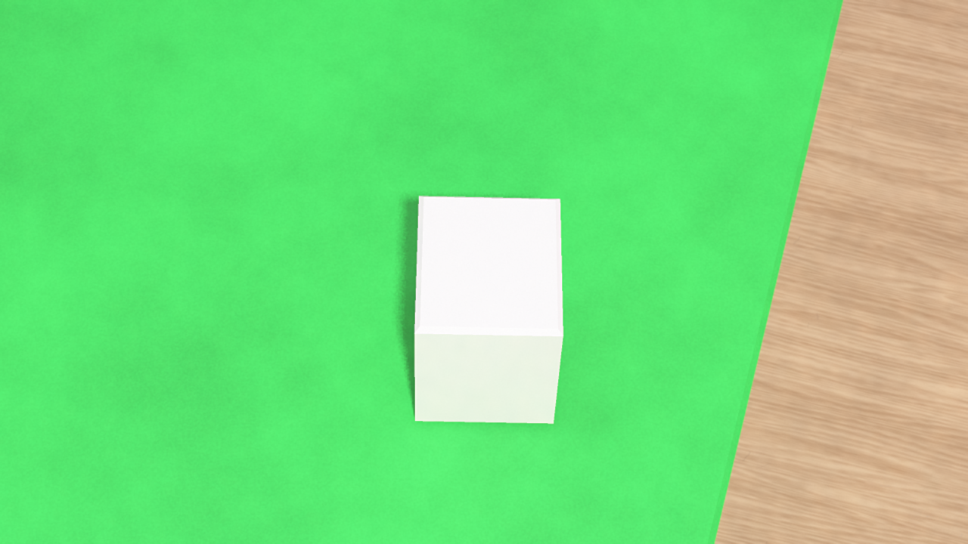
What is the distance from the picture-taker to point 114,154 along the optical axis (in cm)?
60.8

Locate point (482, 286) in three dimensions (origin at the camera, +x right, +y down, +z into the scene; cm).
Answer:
(0.0, 0.4, 52.2)

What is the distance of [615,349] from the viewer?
57.1 centimetres

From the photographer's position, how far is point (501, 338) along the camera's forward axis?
1.694 feet

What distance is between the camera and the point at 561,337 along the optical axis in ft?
1.69

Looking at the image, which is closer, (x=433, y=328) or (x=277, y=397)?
(x=433, y=328)

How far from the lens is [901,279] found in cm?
144.9

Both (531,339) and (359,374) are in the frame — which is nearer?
(531,339)

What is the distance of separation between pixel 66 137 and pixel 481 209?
0.507ft

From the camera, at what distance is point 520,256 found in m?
0.53

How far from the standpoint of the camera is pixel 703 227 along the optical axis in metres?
0.60

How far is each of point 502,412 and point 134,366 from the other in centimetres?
11.0

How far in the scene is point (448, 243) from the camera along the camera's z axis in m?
0.53

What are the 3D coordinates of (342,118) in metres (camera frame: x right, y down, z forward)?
(-0.046, -0.050, 0.619)

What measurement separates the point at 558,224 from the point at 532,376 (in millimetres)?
43

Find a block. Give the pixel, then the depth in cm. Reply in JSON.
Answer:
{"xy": [488, 309], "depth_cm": 51.8}

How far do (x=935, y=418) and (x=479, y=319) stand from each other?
92.8 cm

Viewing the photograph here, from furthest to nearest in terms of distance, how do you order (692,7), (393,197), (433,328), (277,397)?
(692,7) → (393,197) → (277,397) → (433,328)
